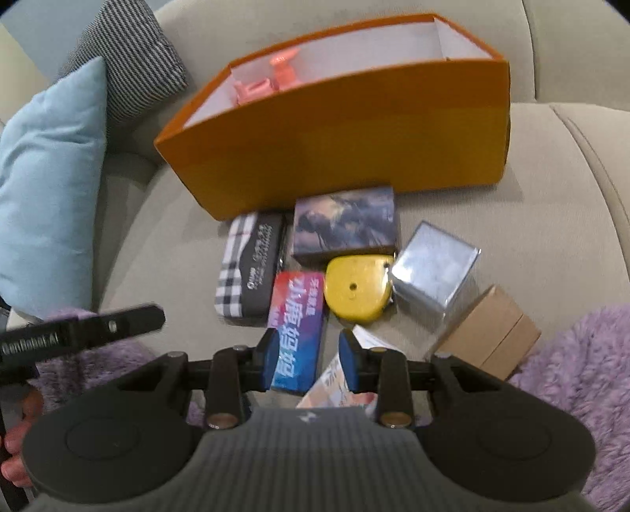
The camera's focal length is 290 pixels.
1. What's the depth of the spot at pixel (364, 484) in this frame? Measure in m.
approximately 0.040 m
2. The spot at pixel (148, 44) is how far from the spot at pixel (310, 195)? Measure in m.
approximately 0.361 m
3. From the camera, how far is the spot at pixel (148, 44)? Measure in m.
approximately 0.292 m
